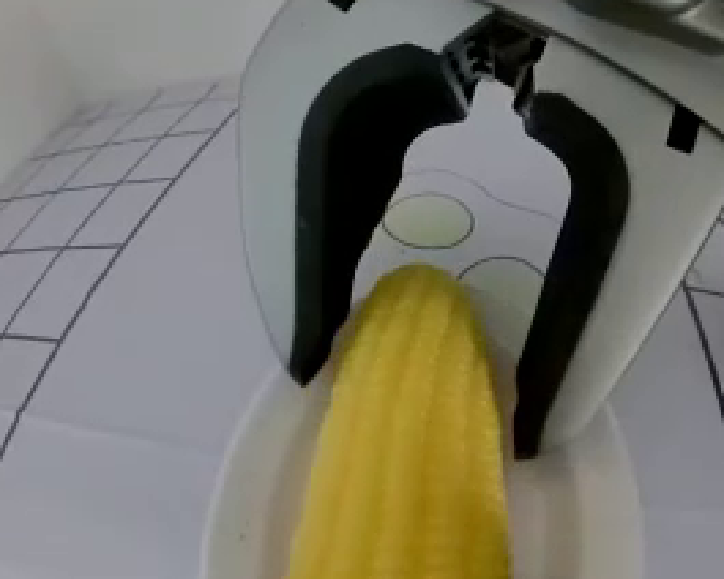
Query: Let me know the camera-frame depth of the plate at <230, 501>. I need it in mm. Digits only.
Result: 102
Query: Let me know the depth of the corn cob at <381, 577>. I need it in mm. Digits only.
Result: 57
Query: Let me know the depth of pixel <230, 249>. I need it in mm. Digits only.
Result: 206
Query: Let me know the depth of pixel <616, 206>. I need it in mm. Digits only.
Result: 77
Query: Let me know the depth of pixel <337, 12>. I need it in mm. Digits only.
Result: 88
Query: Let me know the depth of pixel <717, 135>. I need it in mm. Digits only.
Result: 68
